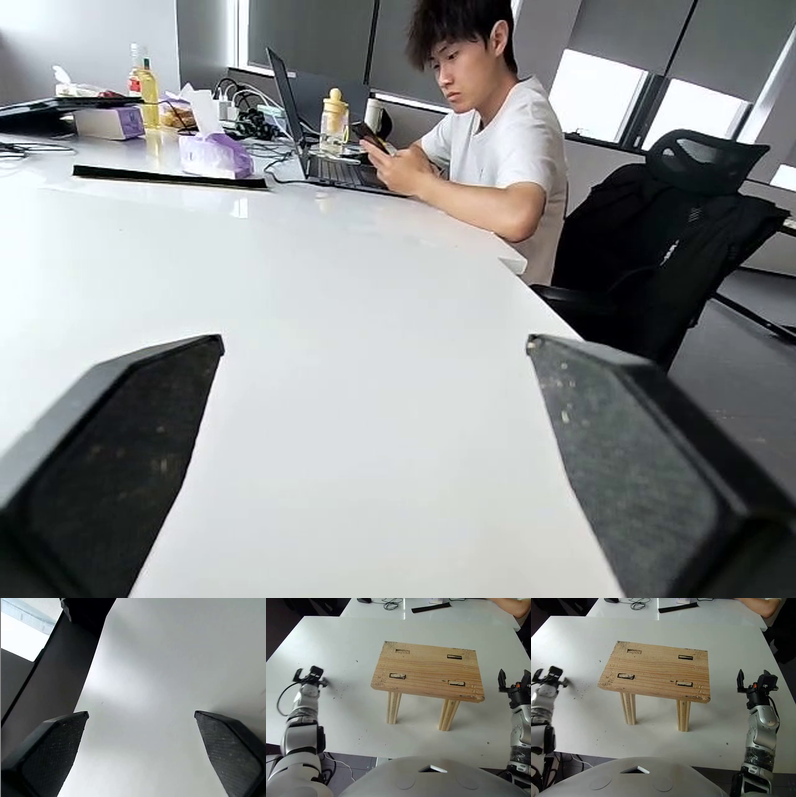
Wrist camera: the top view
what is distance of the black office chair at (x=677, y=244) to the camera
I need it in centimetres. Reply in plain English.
Measured from the camera, the black office chair at (x=677, y=244) is 87.2 cm away.
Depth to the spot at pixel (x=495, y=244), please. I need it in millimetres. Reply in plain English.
The estimated depth of the spot at pixel (x=495, y=244) from the camera is 590 mm.
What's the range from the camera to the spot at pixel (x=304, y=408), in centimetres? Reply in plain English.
Along the camera's viewing axis, the spot at pixel (x=304, y=408) is 21.6 cm out.
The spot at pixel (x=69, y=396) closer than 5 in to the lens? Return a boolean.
True
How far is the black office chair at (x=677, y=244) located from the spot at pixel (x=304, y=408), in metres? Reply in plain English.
As the crow flies, the black office chair at (x=677, y=244) to the spot at pixel (x=304, y=408) is 0.996 m.
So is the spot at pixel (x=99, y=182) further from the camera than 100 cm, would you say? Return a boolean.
False
